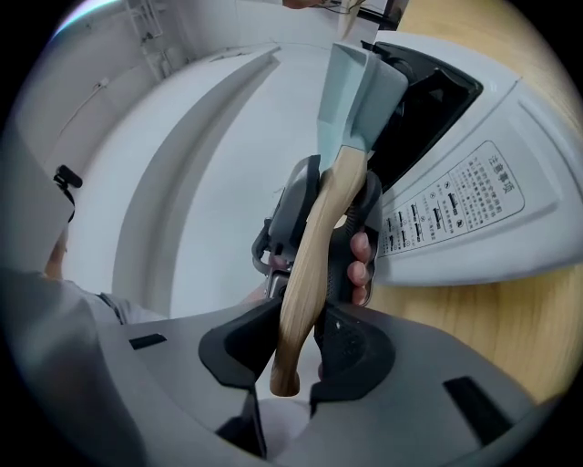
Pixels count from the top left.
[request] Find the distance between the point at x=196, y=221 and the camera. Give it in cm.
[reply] 44.4
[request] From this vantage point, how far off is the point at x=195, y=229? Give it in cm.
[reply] 43.5
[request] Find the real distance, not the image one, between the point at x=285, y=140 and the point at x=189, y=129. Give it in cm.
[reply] 48.0
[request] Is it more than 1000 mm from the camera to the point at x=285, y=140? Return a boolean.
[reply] false
